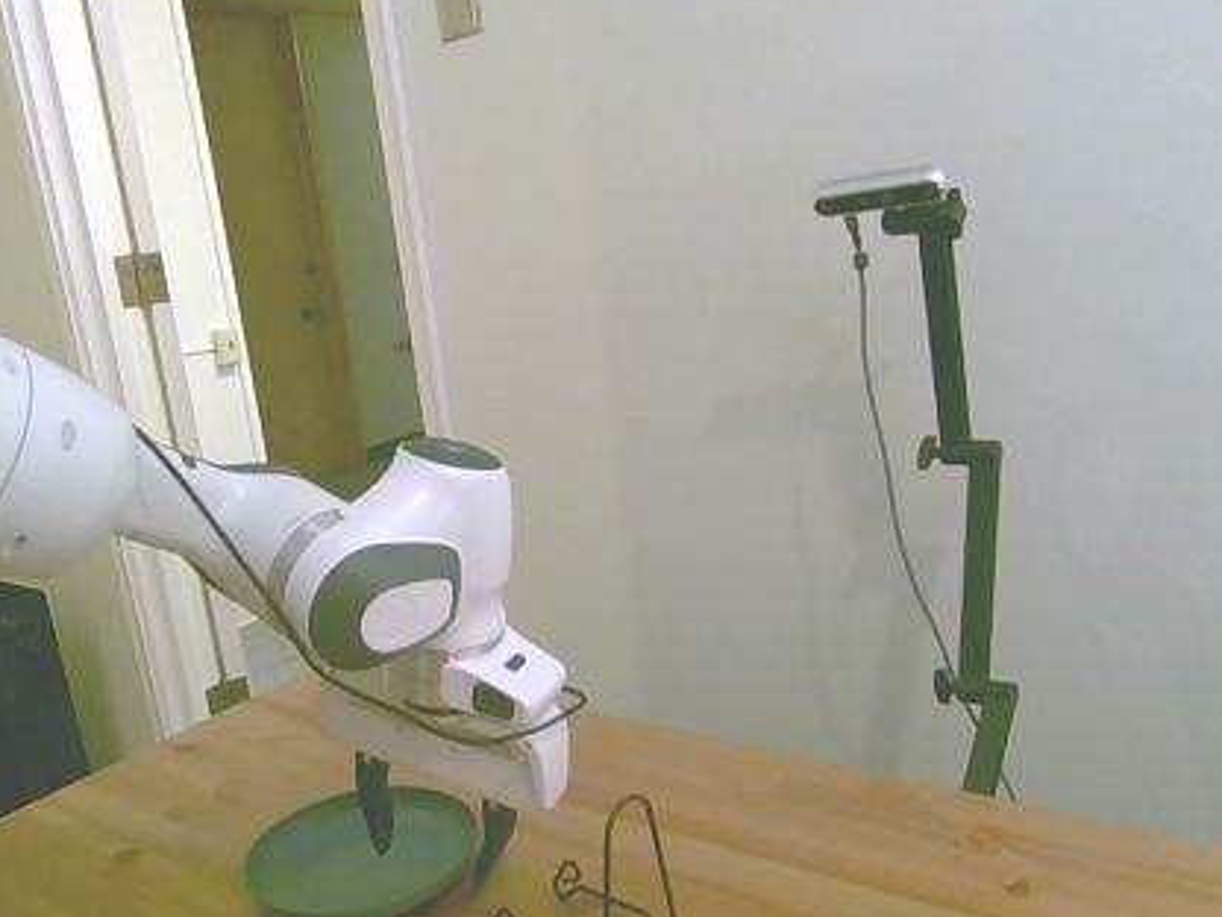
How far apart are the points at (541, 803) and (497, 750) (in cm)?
4.8
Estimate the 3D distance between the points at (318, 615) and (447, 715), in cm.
16.6
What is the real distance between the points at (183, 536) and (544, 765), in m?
0.286
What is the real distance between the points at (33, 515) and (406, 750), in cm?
39.7
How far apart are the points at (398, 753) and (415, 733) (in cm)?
2.7
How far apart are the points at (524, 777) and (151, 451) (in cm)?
33.6
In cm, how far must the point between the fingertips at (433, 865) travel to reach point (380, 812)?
6.0
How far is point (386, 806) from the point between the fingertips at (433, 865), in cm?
6.0
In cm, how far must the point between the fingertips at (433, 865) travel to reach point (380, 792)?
7.5
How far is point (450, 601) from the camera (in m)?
0.736
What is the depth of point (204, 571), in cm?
76.7
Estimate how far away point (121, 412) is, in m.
0.575
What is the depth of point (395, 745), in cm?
85.8
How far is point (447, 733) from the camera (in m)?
0.835
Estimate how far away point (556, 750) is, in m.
0.807
